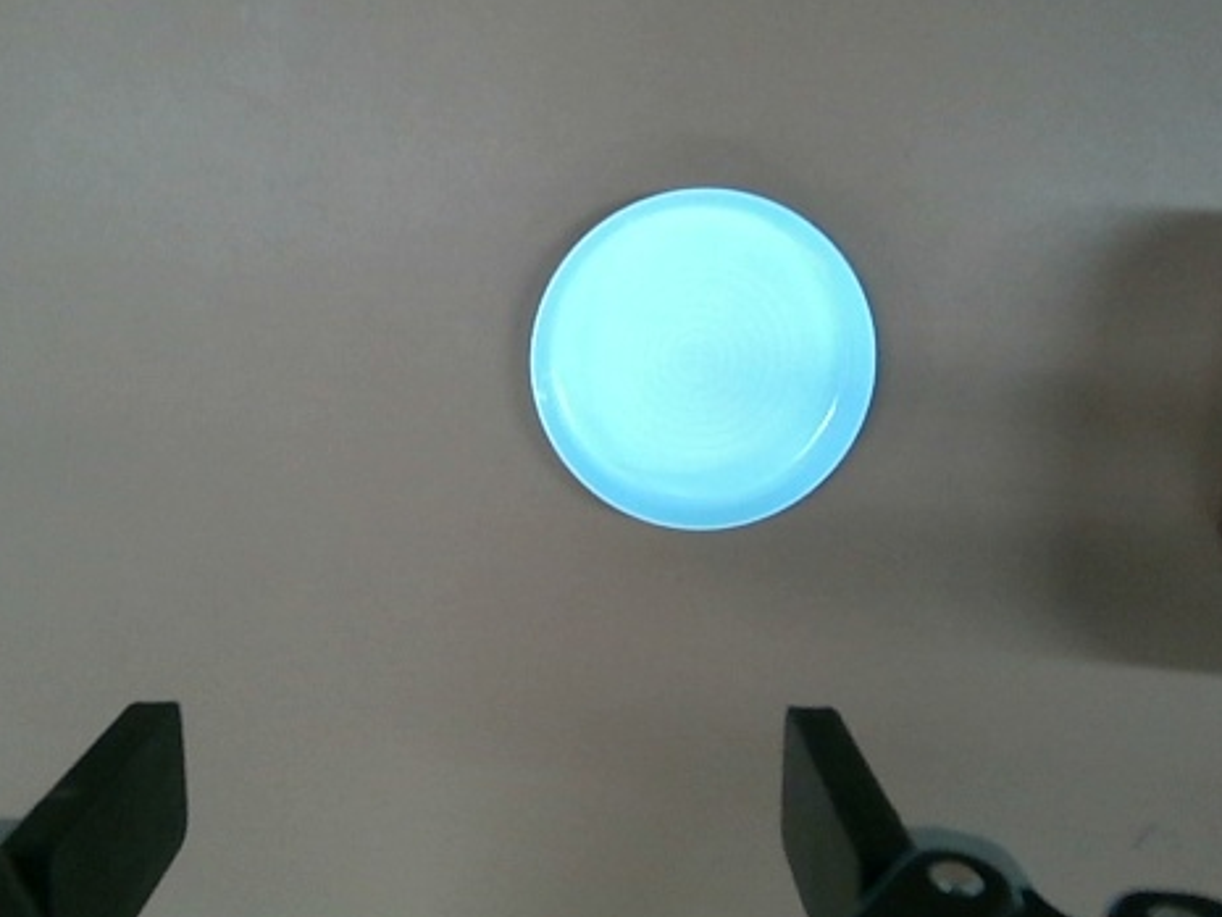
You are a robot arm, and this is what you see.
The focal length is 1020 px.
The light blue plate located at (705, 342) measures 18.5 cm across.
